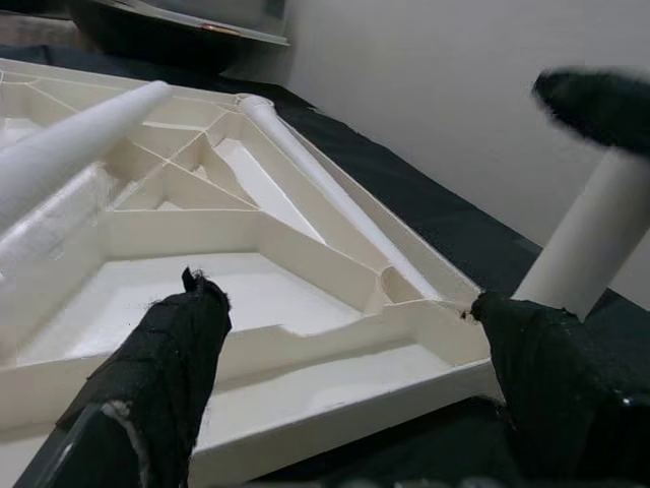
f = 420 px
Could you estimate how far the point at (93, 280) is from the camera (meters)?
0.224
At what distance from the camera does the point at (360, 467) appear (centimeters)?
18.5
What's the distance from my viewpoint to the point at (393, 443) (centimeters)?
20.1
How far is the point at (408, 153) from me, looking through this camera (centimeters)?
66.1
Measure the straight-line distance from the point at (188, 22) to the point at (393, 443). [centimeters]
71.9
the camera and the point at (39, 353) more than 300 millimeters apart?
No.
